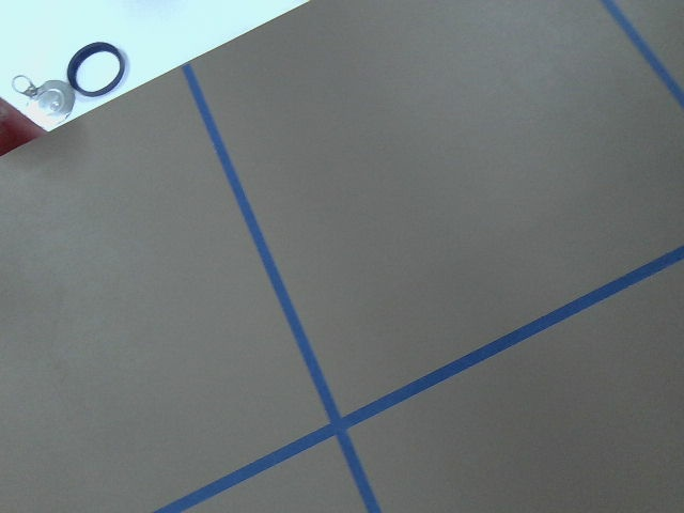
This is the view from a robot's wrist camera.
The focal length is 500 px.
**Looking at this photo, what's the depth of the spot at pixel <357, 394>? Give it in centimetres.**
42.6cm

**How much distance separates the camera from the spot at pixel <388, 220>? Give it in centimetres.**
46.2cm

**Report the depth value at the spot at pixel <649, 214>. Give it in centimetres.**
43.5cm

